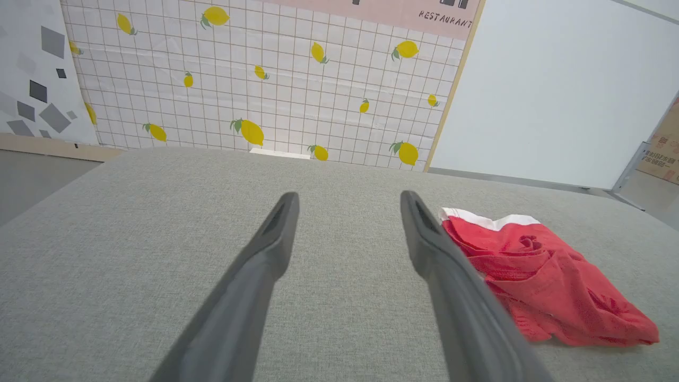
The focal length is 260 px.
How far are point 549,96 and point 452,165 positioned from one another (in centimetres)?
47.5

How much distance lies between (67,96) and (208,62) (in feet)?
1.753

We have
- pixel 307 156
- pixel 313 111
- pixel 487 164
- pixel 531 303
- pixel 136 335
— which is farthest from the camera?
pixel 487 164

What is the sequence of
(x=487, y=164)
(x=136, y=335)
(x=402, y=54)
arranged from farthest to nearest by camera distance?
(x=487, y=164), (x=402, y=54), (x=136, y=335)

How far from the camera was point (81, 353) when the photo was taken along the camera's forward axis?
0.167 metres

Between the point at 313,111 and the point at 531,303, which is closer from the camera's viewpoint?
the point at 531,303

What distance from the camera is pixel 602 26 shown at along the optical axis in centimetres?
93.0

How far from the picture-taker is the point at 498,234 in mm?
286

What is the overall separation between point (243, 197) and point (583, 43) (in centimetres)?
136.3

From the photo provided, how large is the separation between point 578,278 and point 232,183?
0.393 m

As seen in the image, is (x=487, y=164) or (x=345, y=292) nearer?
(x=345, y=292)

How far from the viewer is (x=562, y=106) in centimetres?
108.3

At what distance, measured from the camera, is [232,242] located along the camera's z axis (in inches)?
10.53

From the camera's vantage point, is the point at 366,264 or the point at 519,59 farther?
the point at 519,59

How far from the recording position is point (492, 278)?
0.226 m

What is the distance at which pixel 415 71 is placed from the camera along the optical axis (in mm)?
864

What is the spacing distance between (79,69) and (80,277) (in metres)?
0.988

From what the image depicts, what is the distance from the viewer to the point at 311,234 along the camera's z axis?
0.293 m

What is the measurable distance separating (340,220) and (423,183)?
19.6 cm

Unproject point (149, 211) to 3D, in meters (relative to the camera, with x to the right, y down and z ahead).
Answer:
(-0.220, 0.035, 0.297)

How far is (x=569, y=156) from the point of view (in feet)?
3.976

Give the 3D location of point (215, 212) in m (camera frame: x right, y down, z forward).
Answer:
(-0.144, 0.037, 0.304)

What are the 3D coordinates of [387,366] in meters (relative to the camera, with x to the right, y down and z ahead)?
(0.037, 0.138, 0.189)
